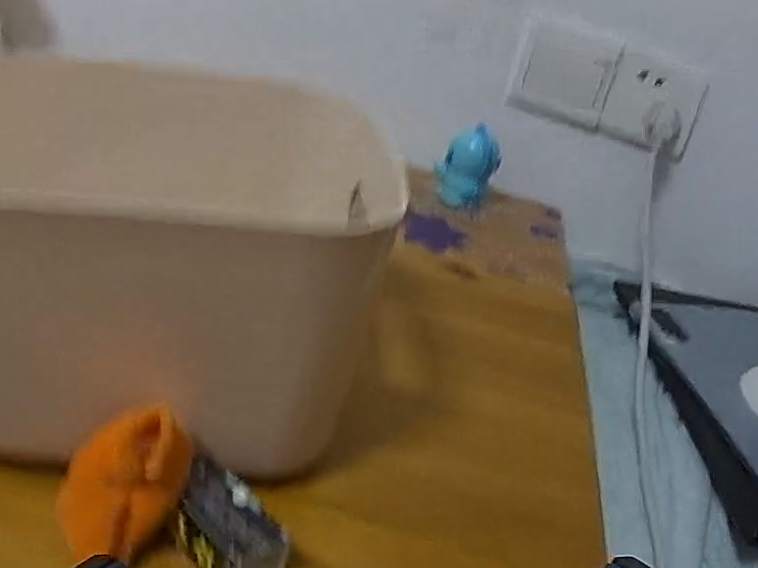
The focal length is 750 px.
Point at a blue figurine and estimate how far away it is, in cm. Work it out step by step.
Location: (470, 161)
Opposite edges: (447, 205), (486, 125)
Span in the image = √((486 - 447)² + (205 - 125)²) = 89 px
Real span ≈ 7.6 cm
Depth = focal length · real span / span in the image = 750 · 7.6 / 89 = 64.0 cm
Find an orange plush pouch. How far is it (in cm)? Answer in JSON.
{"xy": [127, 472], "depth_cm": 22.7}
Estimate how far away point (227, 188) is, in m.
0.40
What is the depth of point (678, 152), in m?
0.64
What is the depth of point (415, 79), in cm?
63.9
